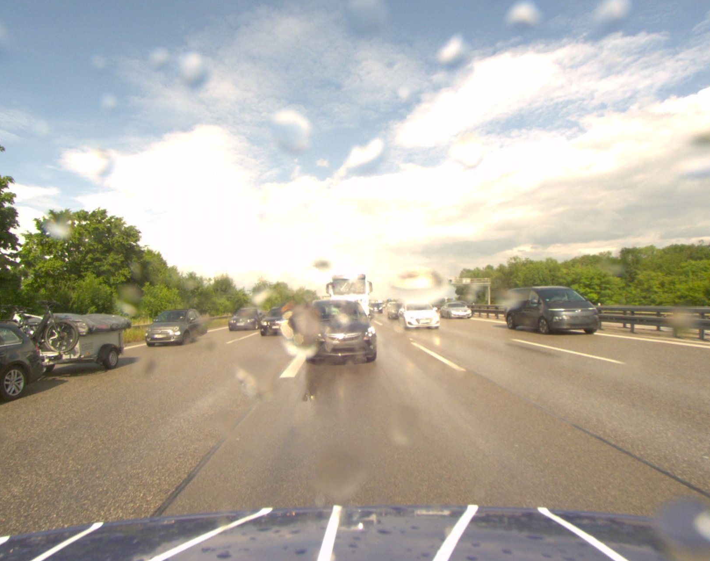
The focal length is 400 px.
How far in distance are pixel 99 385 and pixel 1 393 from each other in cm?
223

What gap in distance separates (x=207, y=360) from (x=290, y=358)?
253 centimetres

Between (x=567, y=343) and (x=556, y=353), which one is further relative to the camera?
(x=567, y=343)

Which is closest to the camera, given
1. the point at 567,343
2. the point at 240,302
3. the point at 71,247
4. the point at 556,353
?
the point at 556,353

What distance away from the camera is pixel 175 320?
17.7 metres

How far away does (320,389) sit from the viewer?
758cm

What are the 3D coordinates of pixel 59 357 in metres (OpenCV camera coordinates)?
(-6.42, 1.67, 8.30)

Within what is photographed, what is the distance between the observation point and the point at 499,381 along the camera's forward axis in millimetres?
7919

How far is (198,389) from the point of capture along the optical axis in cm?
795

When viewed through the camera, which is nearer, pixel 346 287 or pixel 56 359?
pixel 56 359

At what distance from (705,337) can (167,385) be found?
1774 centimetres

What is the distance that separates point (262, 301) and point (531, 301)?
59.2 m

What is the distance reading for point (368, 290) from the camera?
85.4ft

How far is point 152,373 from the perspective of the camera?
9.83 metres

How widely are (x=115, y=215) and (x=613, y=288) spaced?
77260mm

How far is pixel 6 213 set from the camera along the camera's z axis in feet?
49.3

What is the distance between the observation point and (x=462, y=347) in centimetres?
1331

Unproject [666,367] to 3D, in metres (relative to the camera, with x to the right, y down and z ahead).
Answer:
(6.60, 1.88, 8.71)

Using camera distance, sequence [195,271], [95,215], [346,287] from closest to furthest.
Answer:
1. [346,287]
2. [95,215]
3. [195,271]

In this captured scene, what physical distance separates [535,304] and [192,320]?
14.6 m

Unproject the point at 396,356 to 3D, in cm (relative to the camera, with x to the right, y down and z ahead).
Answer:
(119, 223, 1166)

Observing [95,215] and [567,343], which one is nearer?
[567,343]

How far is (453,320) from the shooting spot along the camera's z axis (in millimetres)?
29260
